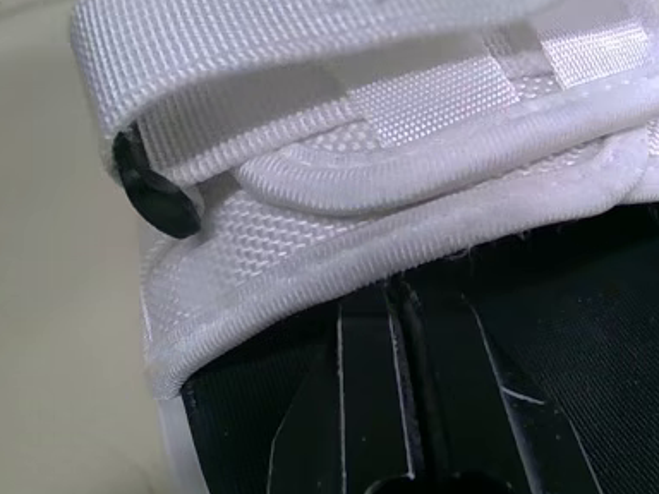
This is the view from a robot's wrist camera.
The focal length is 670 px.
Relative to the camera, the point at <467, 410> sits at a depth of 0.064m.
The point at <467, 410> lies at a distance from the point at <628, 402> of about 0.048m.
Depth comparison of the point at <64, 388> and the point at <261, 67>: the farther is the point at <64, 388>.
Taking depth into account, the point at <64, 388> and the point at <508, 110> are 0.089m apart.
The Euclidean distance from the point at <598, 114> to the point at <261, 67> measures 0.050m.
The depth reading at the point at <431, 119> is 0.096m.
